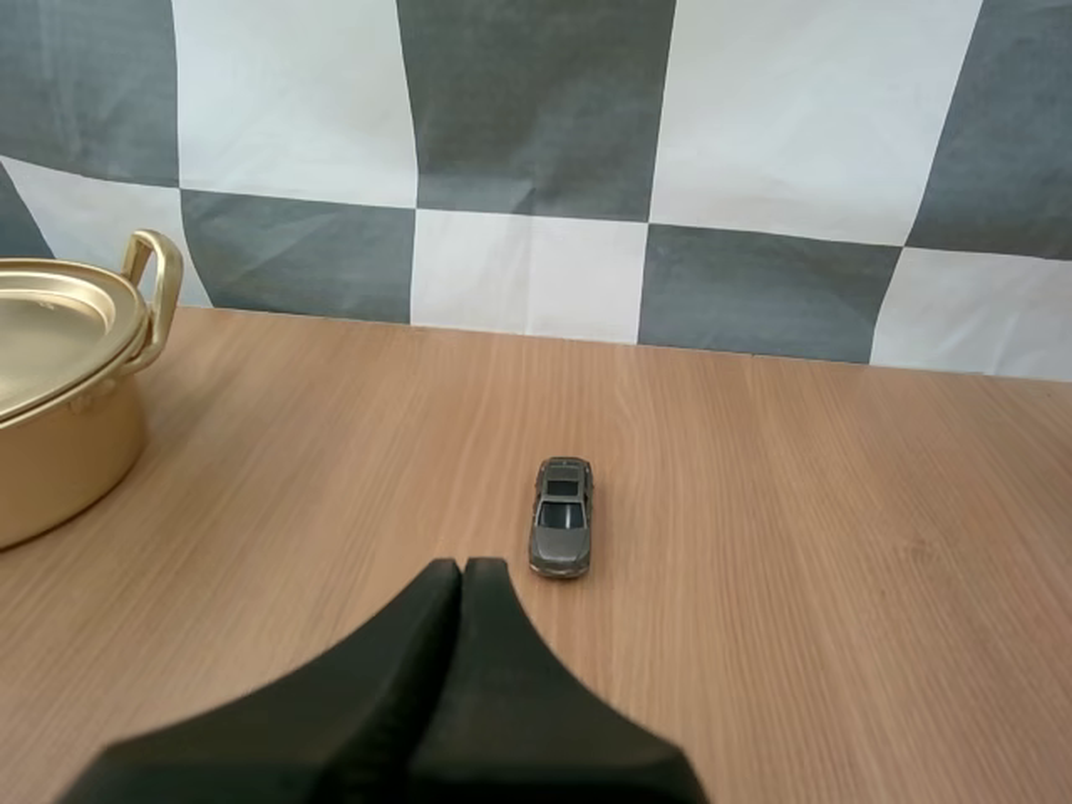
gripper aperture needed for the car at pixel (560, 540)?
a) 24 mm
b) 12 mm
a
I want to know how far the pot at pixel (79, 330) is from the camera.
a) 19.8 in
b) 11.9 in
b
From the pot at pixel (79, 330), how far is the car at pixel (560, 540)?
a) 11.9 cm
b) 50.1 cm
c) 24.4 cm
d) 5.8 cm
c
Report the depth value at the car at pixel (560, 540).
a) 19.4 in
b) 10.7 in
b
